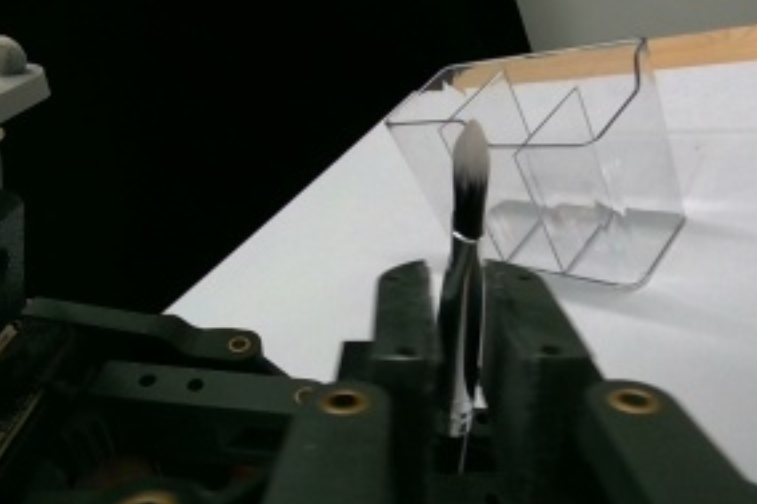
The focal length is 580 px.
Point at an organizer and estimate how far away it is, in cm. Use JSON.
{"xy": [585, 214], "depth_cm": 26.8}
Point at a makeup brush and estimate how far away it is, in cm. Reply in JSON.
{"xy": [465, 350], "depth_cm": 9.1}
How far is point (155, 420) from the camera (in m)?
0.118
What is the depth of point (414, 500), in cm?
7.6
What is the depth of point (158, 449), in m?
0.121
